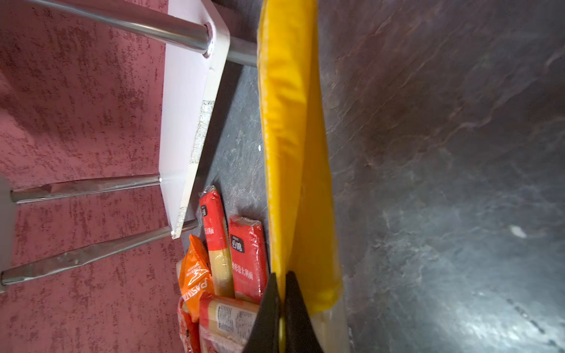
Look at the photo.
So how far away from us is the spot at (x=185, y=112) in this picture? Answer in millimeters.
299 mm
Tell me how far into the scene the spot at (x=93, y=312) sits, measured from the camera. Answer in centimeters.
60.9 cm
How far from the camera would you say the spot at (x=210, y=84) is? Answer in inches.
9.0 in
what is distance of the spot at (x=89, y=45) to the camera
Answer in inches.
14.4 in
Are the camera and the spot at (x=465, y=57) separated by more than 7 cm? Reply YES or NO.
YES
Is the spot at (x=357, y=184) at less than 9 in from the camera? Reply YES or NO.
YES
